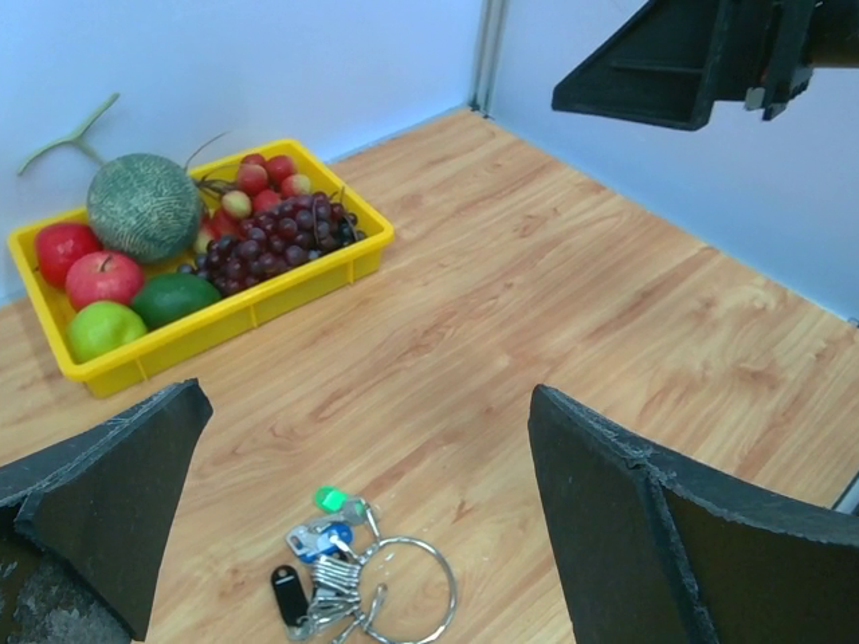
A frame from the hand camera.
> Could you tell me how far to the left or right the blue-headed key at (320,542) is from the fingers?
left: 37mm
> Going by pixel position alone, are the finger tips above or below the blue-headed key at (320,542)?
above
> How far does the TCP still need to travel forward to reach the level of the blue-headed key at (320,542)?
about 81mm
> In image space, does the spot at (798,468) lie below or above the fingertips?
below
